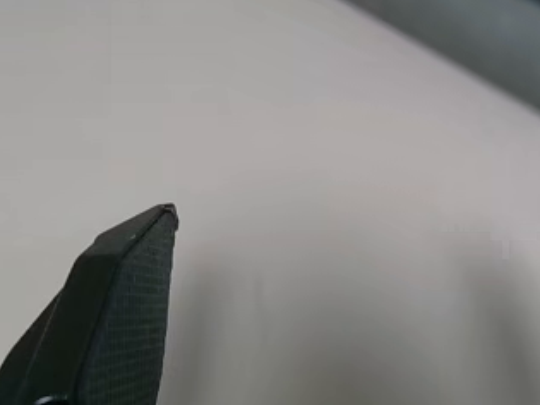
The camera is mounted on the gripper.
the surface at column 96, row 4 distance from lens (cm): 29.2
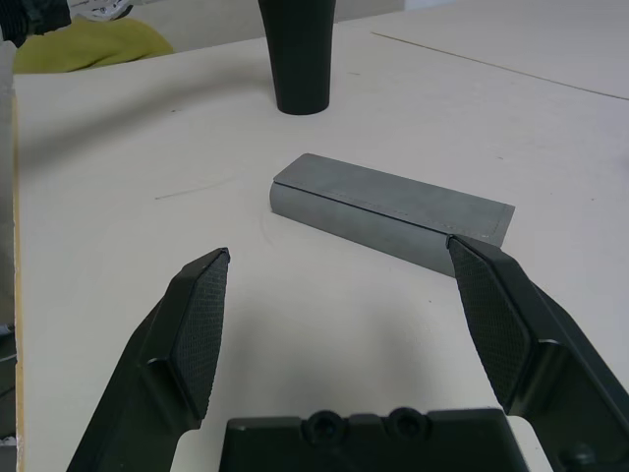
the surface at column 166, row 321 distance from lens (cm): 8.9
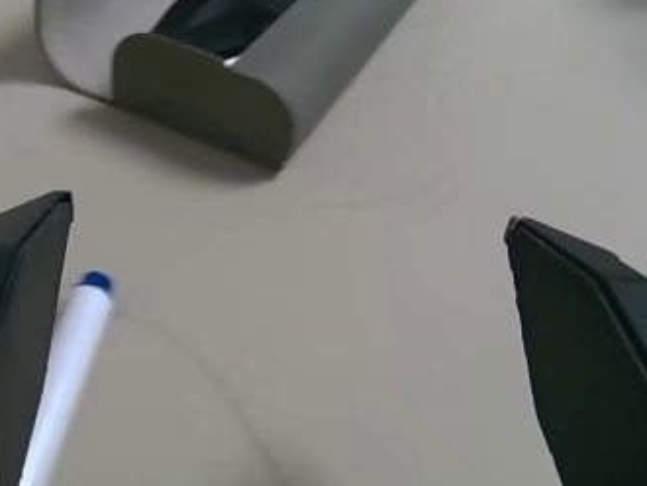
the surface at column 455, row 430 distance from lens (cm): 16.7
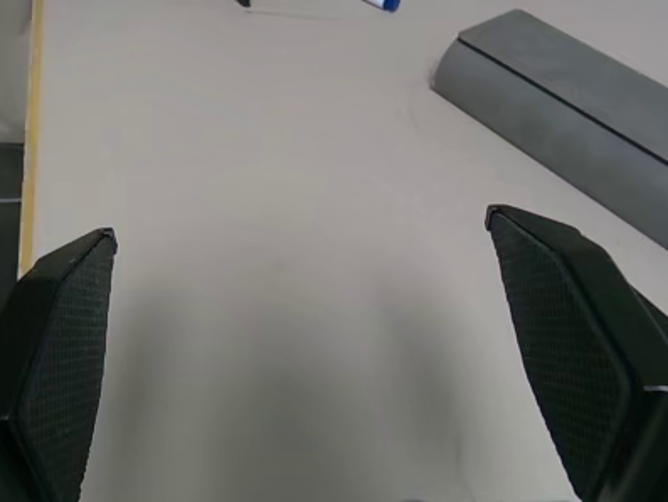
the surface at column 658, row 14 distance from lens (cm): 39.2
